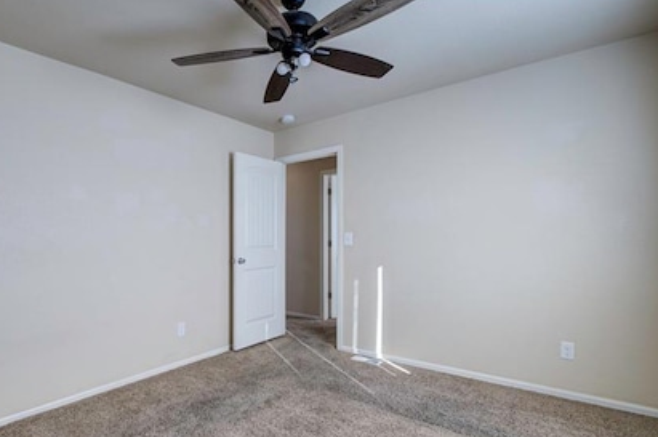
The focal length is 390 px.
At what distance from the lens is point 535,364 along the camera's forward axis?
3.10 metres

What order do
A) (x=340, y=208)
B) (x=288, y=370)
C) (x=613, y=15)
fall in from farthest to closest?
(x=340, y=208), (x=288, y=370), (x=613, y=15)

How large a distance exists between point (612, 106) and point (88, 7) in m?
3.27

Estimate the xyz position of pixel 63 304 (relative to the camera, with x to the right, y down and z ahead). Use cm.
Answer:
(-186, 60, 240)

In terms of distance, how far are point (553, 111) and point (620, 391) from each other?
192 centimetres

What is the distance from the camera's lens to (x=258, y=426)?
2263 mm

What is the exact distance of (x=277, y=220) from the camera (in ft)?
14.3

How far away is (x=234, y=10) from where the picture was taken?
83.3 inches

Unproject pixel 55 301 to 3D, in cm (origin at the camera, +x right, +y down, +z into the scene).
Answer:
(-188, 57, 235)

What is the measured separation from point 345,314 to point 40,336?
2.64m

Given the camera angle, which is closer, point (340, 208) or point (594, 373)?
point (594, 373)

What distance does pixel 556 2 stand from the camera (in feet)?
7.90

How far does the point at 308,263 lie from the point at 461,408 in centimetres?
323

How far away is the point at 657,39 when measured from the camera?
2861 millimetres

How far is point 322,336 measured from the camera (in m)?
4.44

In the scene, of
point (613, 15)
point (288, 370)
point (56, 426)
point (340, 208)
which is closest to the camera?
point (56, 426)

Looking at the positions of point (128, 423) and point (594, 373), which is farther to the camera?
point (594, 373)

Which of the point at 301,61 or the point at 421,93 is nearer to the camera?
the point at 301,61

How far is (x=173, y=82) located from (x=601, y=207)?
315 cm

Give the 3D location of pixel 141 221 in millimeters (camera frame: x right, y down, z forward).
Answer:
(-1553, 27, 2967)

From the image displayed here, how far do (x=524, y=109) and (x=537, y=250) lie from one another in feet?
3.40

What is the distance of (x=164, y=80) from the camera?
290cm

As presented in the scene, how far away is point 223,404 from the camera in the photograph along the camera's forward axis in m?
2.53
